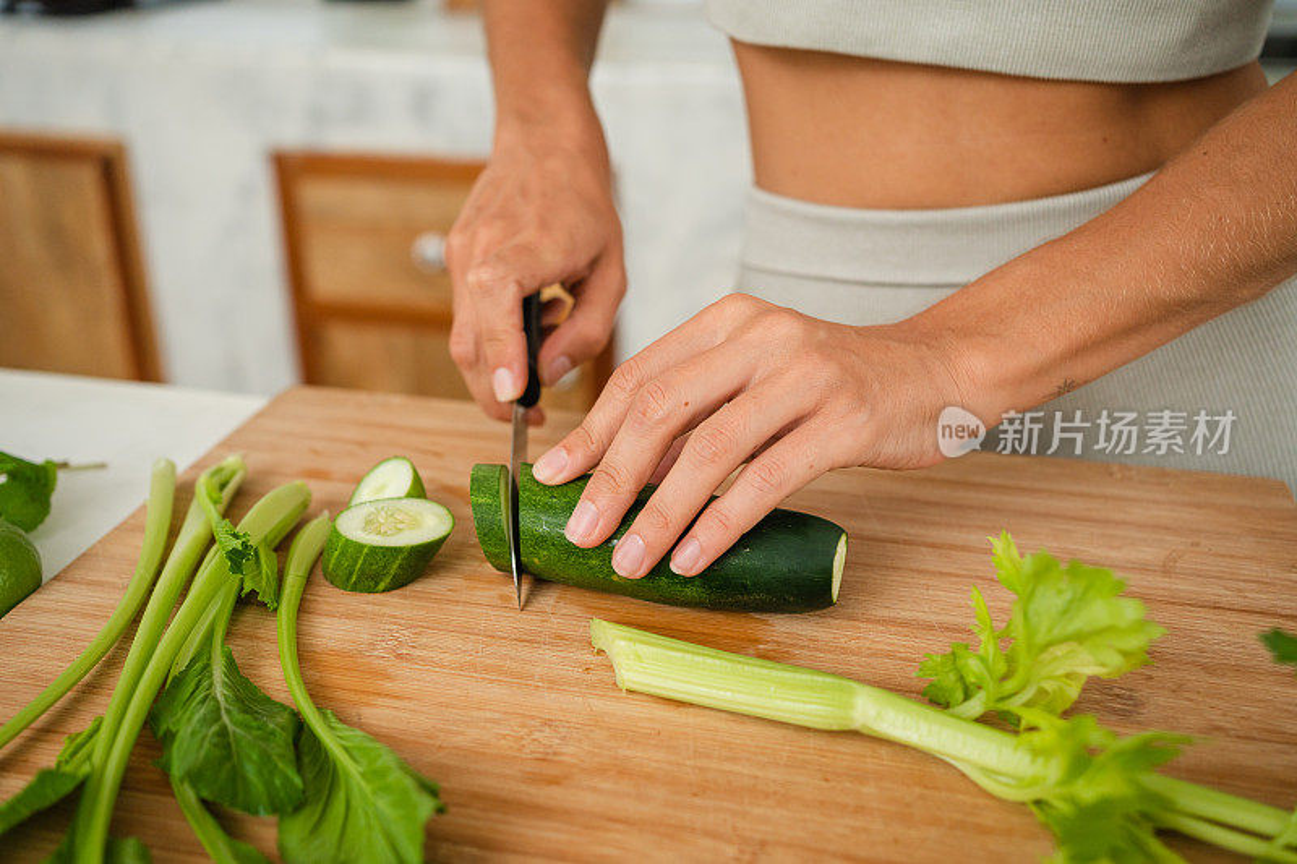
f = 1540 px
The cucumber at x=728, y=582 to the celery stalk at x=801, y=697, how far, in centimeters? Digits only.
6.5

How far away does the knife at x=521, y=440 sit from the point where this was shot, in centimeters? Digits only.
67.0

The cucumber at x=728, y=582, length end to end, in centimeters? Digits only.
14.3

Is the cucumber at x=728, y=582 small enough across to fit a 6 cm opening?
Yes.

The celery stalk at x=801, y=697 is how far from the camera, in centimeters? Digits only.
54.4

